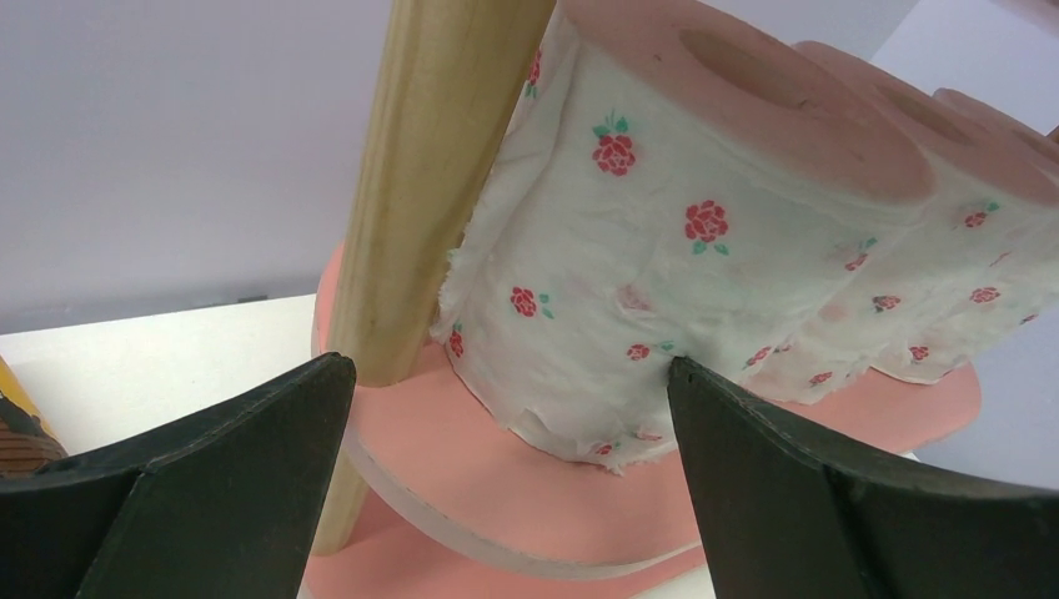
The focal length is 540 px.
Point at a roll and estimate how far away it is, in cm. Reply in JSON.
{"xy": [703, 184], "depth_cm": 10.5}
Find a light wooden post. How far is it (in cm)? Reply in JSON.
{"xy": [461, 43], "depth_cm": 9.7}
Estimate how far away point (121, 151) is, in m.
0.281
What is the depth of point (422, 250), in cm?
13.1
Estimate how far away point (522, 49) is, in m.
0.102
